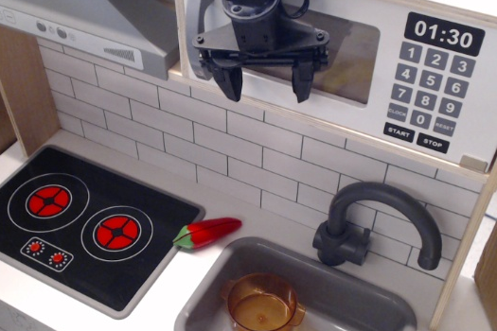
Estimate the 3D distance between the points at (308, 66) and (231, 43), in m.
0.061
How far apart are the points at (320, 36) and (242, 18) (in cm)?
6.9
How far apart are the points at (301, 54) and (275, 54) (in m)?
0.021
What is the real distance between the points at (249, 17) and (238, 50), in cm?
4.9
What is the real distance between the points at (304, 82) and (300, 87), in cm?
0.8
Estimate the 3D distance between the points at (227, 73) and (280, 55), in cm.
4.4
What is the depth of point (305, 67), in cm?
43.5
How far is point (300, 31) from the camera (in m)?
0.431
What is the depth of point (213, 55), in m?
0.451
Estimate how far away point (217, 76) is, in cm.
46.1
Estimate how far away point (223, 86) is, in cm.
47.3
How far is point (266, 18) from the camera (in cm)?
38.9
